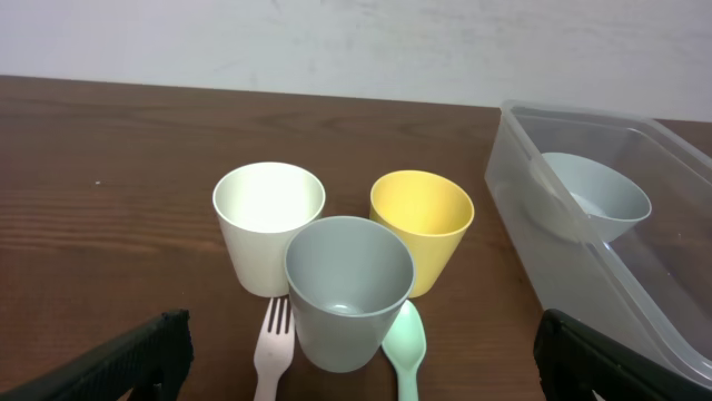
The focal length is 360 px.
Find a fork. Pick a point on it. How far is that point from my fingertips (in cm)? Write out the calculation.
Where the fingertips would meet: at (355, 329), depth ≈ 9.5 cm
Fork: at (275, 341), depth ≈ 25.1 cm
Ahead = object depth − fingertip depth = 25.1 − 9.5 = 15.6 cm
Right of the fingertips ≈ -5.8 cm
Down from the fingertips ≈ 6.4 cm
Straight-line distance = √(ahead² + right² + down²) = √(15.6² + (-5.8)² + 6.4²) = 17.8 cm
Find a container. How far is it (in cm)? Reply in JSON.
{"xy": [629, 283], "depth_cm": 20.8}
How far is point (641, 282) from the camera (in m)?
0.344
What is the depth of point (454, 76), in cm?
59.5
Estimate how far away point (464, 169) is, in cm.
46.8
